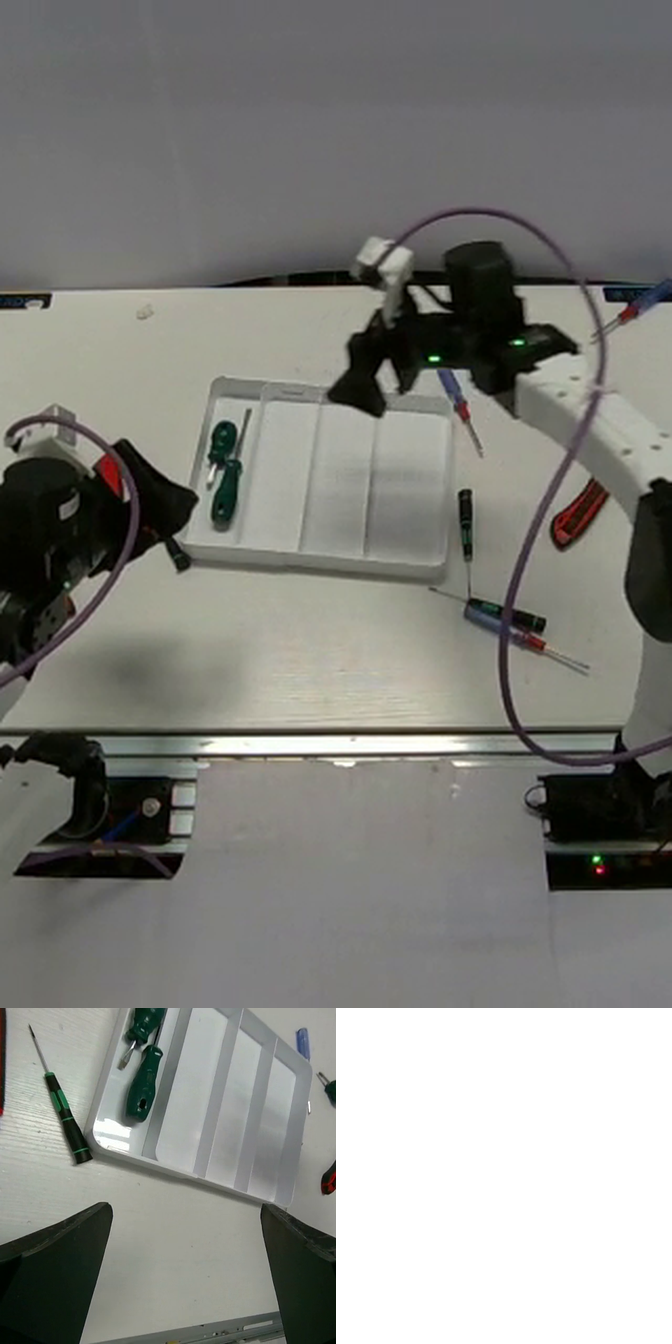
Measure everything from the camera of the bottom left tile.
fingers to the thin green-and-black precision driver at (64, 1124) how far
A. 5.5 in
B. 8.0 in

B

